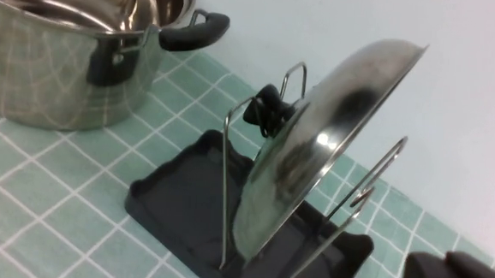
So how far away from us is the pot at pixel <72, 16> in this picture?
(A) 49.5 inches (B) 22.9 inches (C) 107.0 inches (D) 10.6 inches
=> B
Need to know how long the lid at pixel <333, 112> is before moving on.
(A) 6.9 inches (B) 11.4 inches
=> A
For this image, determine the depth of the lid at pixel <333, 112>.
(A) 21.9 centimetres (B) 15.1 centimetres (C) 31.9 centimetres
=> C
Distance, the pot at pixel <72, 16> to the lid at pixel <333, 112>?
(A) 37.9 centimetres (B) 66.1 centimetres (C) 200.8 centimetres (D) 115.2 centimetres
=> A
